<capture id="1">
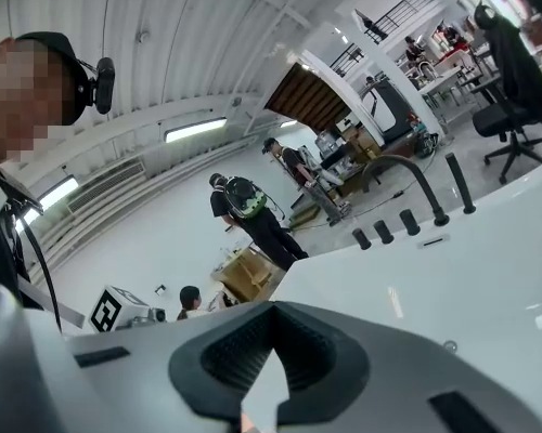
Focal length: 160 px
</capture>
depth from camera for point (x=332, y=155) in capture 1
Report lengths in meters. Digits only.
2.34
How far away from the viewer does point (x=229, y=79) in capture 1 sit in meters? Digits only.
2.04
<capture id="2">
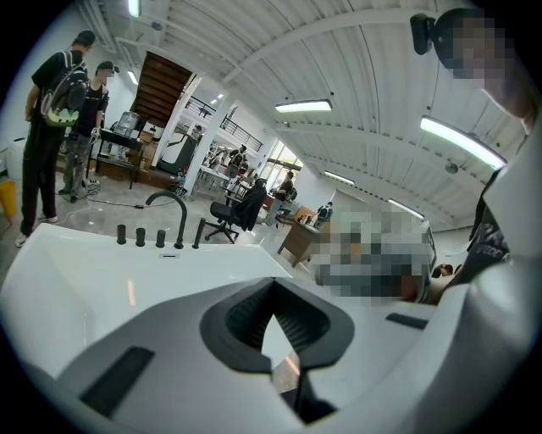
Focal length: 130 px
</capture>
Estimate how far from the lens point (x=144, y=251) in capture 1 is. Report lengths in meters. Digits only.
2.28
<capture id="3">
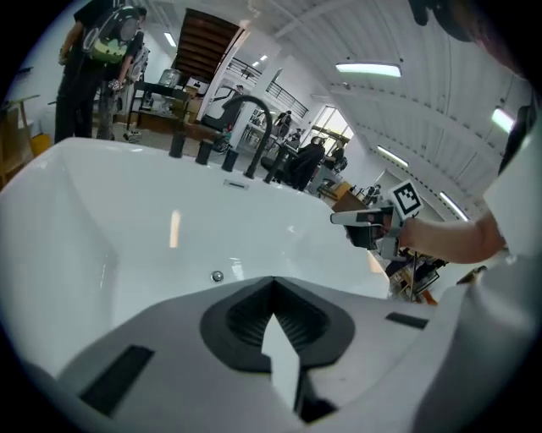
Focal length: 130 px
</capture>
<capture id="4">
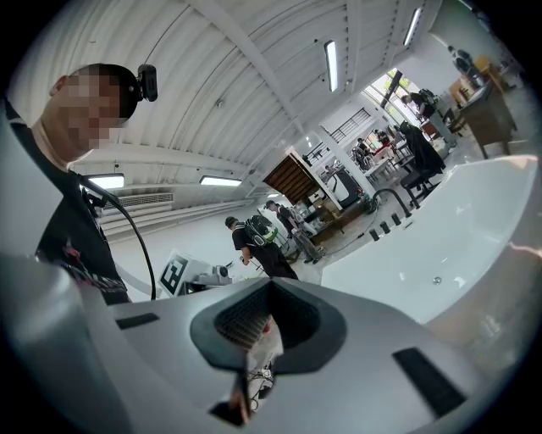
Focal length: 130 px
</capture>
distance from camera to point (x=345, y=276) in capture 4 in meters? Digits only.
0.72
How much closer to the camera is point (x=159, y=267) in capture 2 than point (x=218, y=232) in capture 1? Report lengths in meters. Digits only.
2.58
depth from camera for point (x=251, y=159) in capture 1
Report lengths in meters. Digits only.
4.04
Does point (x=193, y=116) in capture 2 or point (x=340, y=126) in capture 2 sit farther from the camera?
point (x=193, y=116) in capture 2
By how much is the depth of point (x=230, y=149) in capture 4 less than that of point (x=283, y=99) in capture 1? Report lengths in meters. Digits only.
0.94
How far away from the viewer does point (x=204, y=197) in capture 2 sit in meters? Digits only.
2.93
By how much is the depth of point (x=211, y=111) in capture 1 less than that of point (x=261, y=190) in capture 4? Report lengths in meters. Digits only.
2.12
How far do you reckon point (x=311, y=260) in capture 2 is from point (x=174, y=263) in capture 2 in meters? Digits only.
2.64
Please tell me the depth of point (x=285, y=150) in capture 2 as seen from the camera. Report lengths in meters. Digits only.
4.73
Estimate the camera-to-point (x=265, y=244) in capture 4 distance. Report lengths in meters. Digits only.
1.62
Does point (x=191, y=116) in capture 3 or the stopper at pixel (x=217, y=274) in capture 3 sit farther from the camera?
point (x=191, y=116) in capture 3
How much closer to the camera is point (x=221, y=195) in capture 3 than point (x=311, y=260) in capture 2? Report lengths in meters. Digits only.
2.19
